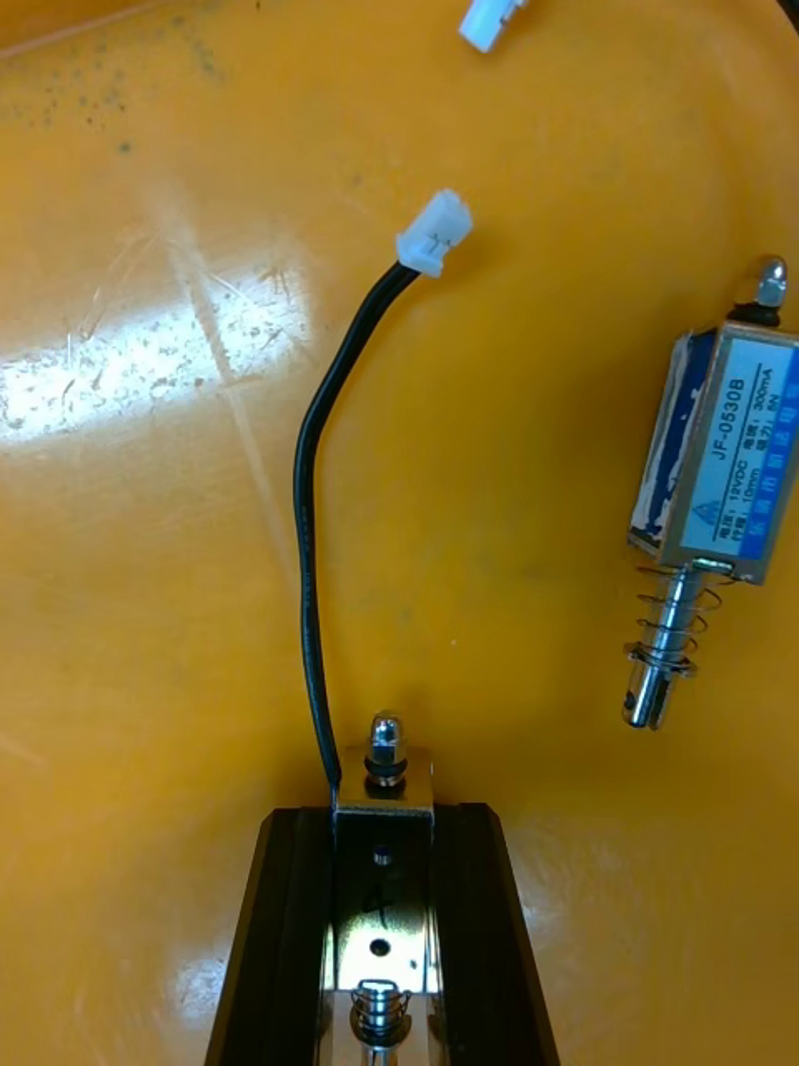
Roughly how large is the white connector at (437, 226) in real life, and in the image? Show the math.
Real size ≈ 1.1 cm
Edges: (410, 267), (458, 197)
Apparent size = √((458 - 410)² + (267 - 197)²) = 85 px
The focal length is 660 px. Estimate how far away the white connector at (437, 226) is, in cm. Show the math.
Depth = focal length × real size / apparent size = 660 × 1.1 / 85 = 8.5 cm
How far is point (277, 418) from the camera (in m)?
0.094
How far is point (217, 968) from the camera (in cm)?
10.9
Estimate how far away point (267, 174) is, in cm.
8.8
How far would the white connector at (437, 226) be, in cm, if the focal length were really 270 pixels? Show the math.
Depth = focal length × real size / apparent size = 270 × 1.1 / 85 = 3.5 cm
